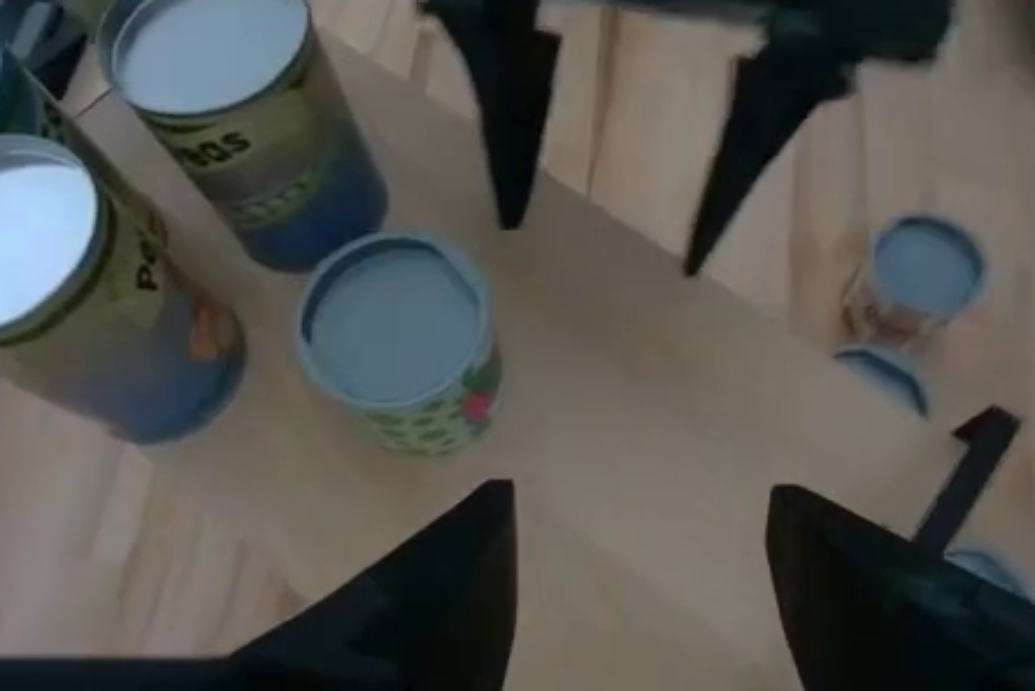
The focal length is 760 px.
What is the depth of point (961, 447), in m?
0.28
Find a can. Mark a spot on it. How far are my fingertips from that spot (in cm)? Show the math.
Where the fingertips would meet: at (658, 527), depth ≈ 11.0 cm
Can: at (208, 40), depth ≈ 23.4 cm
Forward = object depth - fingertip depth = 23.4 - 11.0 = 12.4 cm
Right of the fingertips ≈ -13.0 cm
Down from the fingertips ≈ -13.0 cm
Straight-line distance = √(forward² + right² + down²) = √(12.4² + (-13.0)² + (-13.0)²) = 22.2 cm
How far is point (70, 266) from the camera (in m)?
0.21
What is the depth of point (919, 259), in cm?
41.9
